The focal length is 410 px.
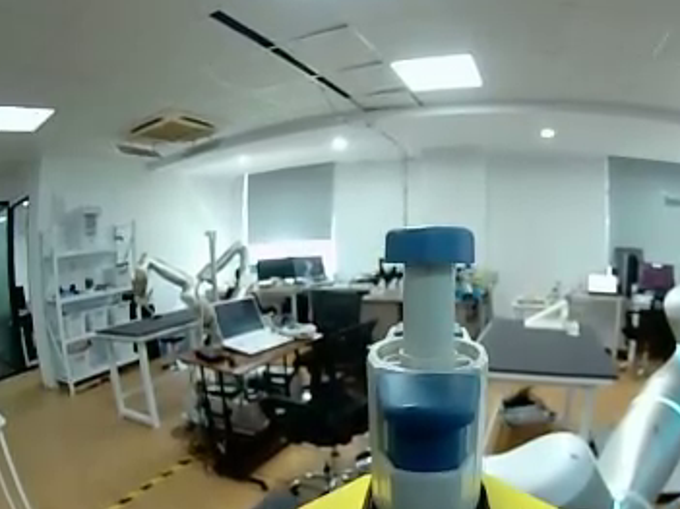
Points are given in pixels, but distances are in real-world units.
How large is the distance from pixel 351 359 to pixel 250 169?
4610mm

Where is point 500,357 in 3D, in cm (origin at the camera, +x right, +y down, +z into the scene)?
(74.8, 47.4, 177.7)

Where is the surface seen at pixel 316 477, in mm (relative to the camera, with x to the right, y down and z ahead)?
(-171, 1219, 2053)

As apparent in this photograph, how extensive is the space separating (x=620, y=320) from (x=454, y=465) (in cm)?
510.8

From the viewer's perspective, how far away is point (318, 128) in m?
4.128

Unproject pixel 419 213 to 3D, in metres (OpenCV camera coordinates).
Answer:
(1.019, -0.542, 5.307)

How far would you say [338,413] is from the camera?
1.723m

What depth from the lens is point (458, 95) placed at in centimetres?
340.0

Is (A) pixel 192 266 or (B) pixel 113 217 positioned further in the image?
(A) pixel 192 266

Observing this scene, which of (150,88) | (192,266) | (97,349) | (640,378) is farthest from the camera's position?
(192,266)

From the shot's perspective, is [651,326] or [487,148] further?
[487,148]

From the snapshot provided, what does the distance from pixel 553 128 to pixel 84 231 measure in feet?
16.943

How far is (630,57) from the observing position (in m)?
2.015

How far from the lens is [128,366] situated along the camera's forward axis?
14.784ft

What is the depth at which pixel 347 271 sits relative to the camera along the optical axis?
18.999 ft

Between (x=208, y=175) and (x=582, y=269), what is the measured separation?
545.6cm

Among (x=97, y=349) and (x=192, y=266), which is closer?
(x=97, y=349)

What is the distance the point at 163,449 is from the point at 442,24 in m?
3.263

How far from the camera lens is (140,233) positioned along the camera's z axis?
5.022 metres

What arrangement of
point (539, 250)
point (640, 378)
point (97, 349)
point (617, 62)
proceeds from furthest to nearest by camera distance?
1. point (539, 250)
2. point (97, 349)
3. point (640, 378)
4. point (617, 62)

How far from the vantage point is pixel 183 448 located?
2486 millimetres

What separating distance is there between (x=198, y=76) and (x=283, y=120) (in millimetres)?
1474

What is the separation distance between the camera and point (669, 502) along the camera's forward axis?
1298 mm
